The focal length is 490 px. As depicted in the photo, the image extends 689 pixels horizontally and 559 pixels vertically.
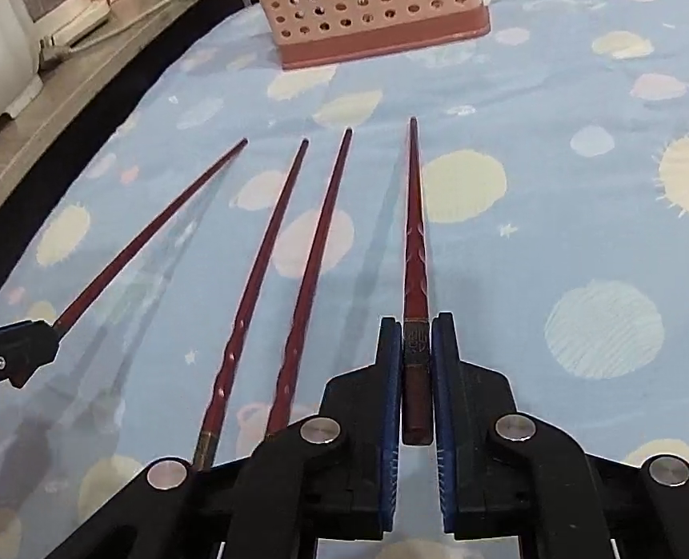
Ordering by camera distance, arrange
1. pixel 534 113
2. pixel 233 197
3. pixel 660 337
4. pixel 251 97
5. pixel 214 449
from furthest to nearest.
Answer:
1. pixel 251 97
2. pixel 233 197
3. pixel 534 113
4. pixel 214 449
5. pixel 660 337

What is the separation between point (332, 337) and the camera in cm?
22.7

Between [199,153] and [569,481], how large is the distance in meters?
0.361

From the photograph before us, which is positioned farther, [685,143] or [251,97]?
[251,97]

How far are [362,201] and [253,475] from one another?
220mm

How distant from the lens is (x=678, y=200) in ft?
0.654

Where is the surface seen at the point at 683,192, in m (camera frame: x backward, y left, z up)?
(-0.201, -0.166, 0.039)

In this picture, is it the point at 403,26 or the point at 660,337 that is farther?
the point at 403,26

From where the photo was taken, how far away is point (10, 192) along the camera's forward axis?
35.7cm

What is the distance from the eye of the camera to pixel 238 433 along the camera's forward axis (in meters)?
0.213

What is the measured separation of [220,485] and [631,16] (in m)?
0.415

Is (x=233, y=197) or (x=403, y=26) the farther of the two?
(x=403, y=26)

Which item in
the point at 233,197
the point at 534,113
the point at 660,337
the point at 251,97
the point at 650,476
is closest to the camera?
the point at 650,476

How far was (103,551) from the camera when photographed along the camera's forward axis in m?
0.054

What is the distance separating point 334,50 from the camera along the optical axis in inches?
15.26

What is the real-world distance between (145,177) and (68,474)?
0.778 ft

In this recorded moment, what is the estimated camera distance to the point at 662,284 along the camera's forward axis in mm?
180

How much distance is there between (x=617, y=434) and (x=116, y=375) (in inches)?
9.75

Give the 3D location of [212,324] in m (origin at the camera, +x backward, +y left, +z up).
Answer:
(-0.256, 0.070, -0.025)

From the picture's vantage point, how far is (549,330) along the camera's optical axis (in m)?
0.191

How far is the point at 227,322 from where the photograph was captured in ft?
0.832

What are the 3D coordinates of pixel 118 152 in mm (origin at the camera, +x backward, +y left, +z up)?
(-421, 215, 110)

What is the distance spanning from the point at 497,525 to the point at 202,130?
38.9 cm
